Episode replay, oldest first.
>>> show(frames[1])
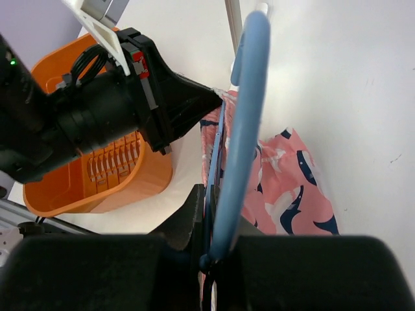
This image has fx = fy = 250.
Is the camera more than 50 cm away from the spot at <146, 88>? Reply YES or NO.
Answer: NO
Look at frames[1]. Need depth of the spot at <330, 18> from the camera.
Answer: approx. 58.4 cm
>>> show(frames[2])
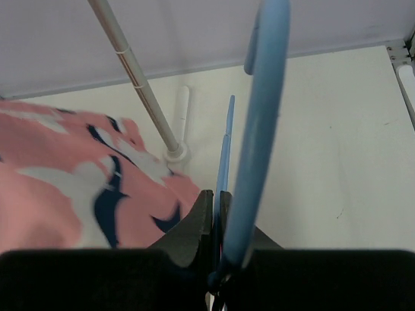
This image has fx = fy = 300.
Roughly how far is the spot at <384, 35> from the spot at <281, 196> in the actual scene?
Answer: approx. 48.2 cm
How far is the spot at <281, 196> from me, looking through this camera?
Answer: approx. 59.0 cm
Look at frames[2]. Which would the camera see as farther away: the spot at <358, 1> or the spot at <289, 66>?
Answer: the spot at <289, 66>
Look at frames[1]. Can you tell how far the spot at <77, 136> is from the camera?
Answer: approx. 19.7 cm
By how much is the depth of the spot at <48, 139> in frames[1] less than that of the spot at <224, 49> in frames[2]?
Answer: 56.8 cm
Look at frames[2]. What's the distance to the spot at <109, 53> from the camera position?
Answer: approx. 77.4 cm
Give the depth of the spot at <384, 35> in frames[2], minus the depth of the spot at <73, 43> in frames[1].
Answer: 13.1 cm
